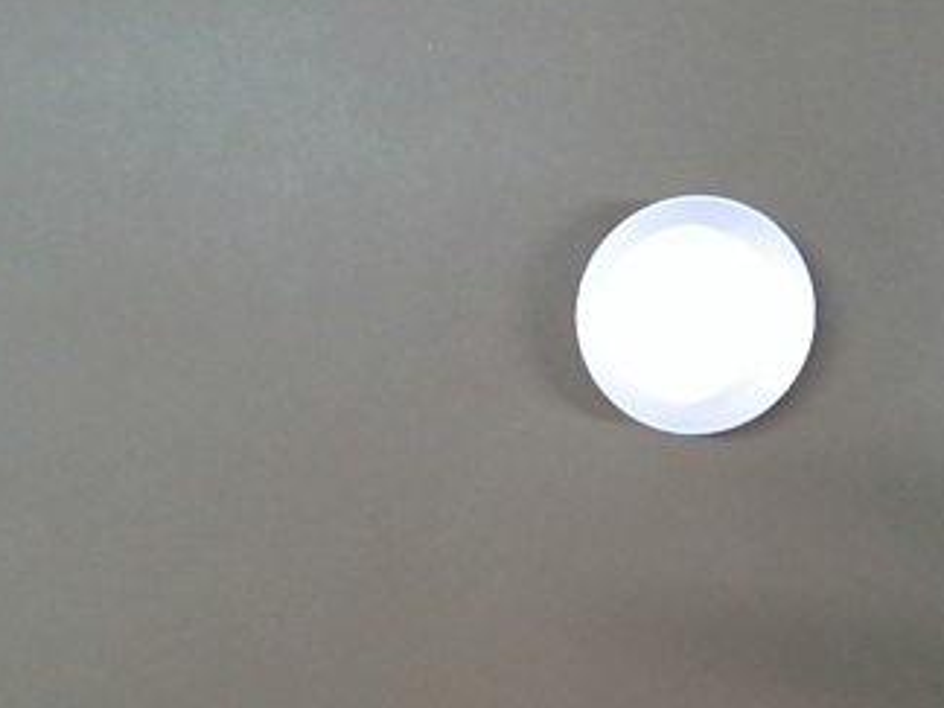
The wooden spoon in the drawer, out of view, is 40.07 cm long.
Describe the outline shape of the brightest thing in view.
It has a round, circular outline.
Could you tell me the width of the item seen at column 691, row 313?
0.125 m
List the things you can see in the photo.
A round white dish on a plain grey-brown surface.
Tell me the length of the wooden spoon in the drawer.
40.07 cm
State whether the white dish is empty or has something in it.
The white dish looks empty.
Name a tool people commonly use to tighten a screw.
A screwdriver
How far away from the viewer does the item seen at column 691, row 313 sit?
0.606 m
